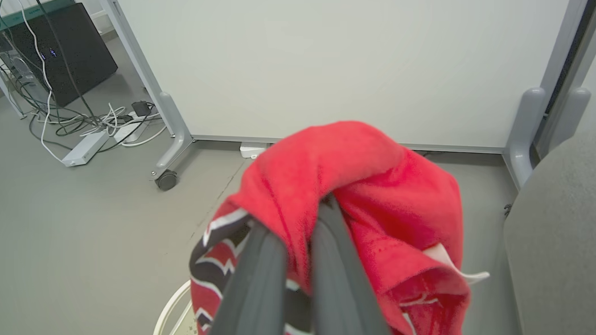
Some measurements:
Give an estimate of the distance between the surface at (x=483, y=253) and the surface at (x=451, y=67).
~38.9 cm

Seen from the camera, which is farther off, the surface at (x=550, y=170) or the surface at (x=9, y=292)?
My answer is the surface at (x=9, y=292).

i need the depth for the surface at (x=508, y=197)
Depth: 64.3 cm.

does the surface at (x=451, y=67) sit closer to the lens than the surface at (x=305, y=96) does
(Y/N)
Y

